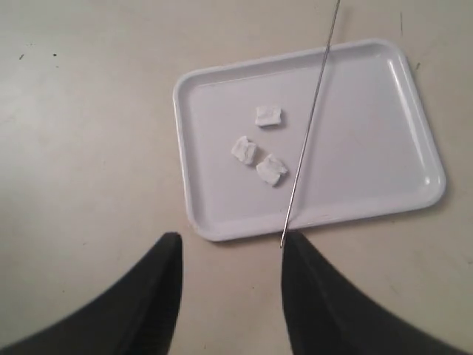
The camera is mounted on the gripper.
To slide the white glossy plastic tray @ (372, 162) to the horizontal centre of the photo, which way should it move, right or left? Left.
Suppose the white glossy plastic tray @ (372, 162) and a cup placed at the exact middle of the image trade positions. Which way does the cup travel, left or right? Right.
